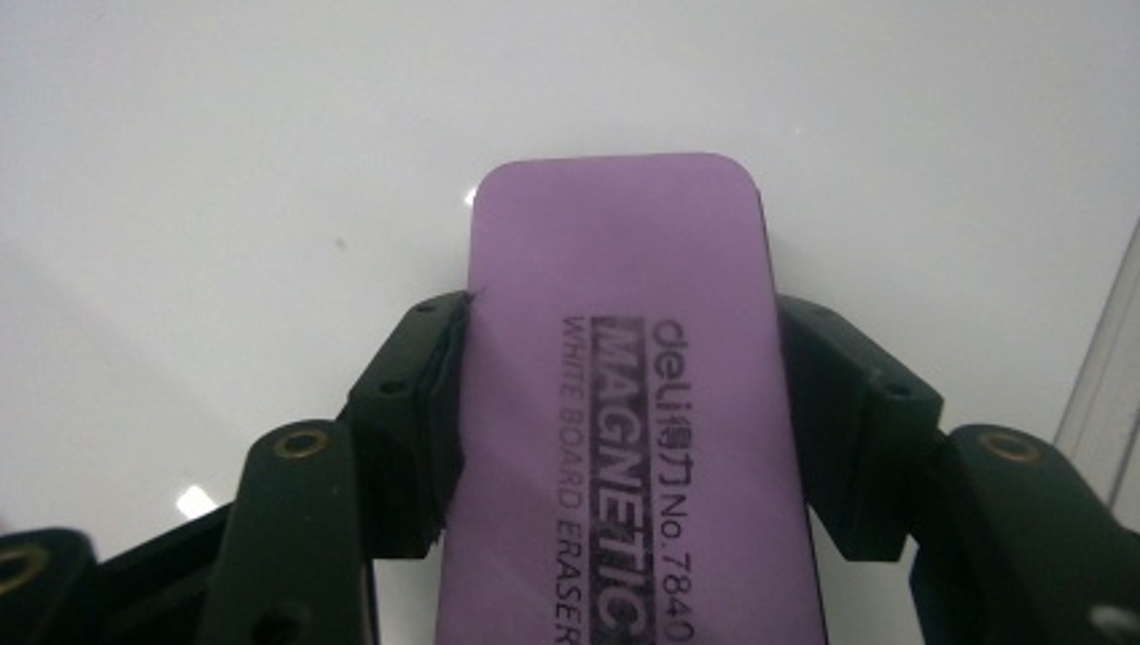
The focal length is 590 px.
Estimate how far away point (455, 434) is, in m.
0.085
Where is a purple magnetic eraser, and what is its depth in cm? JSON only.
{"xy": [627, 541], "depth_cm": 7.7}
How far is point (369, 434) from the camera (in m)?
0.071
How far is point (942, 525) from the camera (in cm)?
6.4
